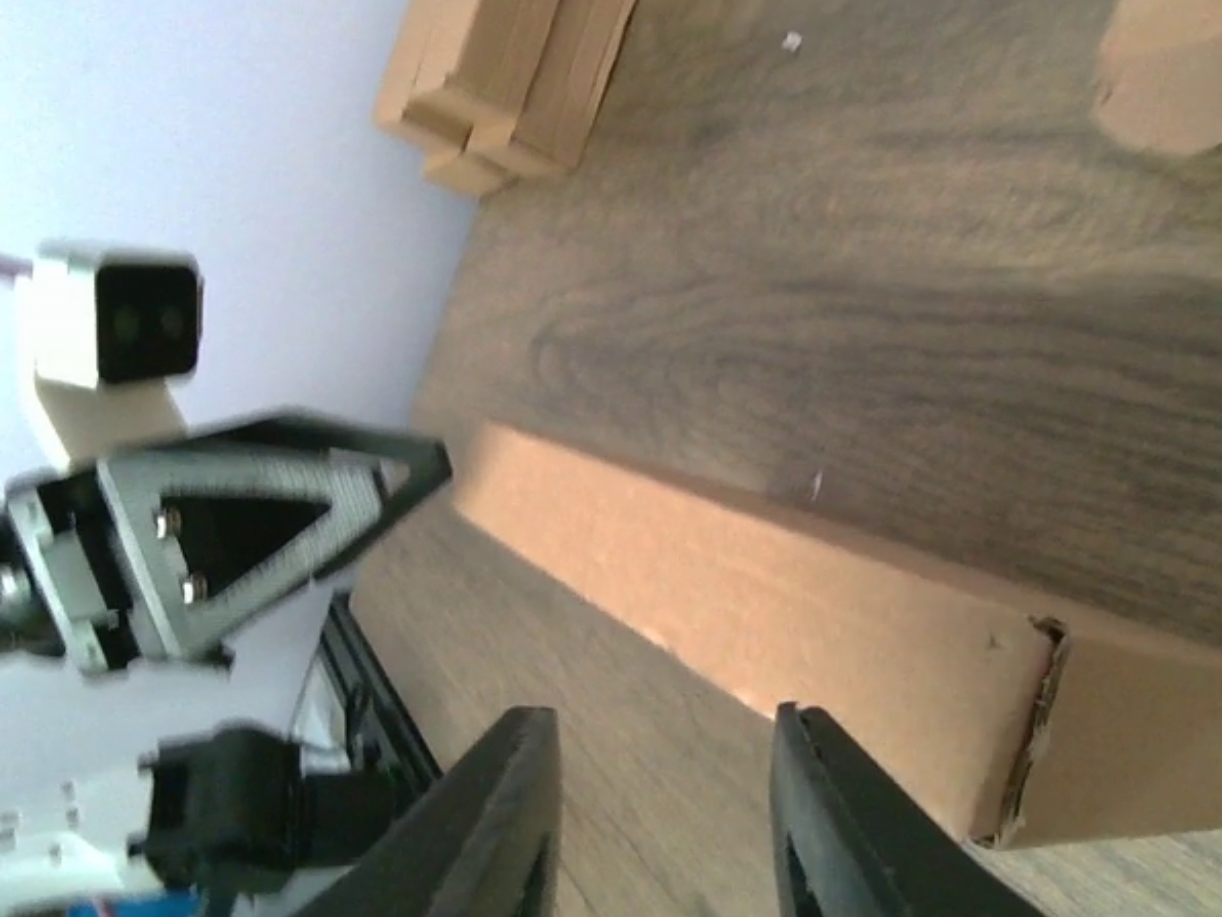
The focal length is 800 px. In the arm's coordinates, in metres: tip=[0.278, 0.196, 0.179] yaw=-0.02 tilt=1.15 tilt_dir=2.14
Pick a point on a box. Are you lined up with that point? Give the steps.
Box: at (1036, 719)
Where the gripper would land, going straight down: (1217, 788)
Gap right in the picture ≈ 0.025 m (measured in the arm's xy plane; from this camera angle, the point appears left of the landing spot)
Gap up in the picture ≈ 0.004 m
Picture right, in the arm's axes = (cos(yaw), sin(yaw)) = (cos(-0.02), sin(-0.02)) = (1.000, -0.020)
Picture up, in the arm's axes = (-sin(yaw), cos(yaw)) = (0.020, 1.000)
Move = gap right × picture right + gap up × picture up = 0.025 × (1.000, -0.020) + 0.004 × (0.020, 1.000) = (0.025, 0.004) m
Target = tip + move = (0.278, 0.196) + (0.025, 0.004) = (0.303, 0.200) m
Length of the move = √(0.025² + 0.004²) = 0.025 m
Lined up (within 0.02 m)? 0.025 ≥ 0.02, so no
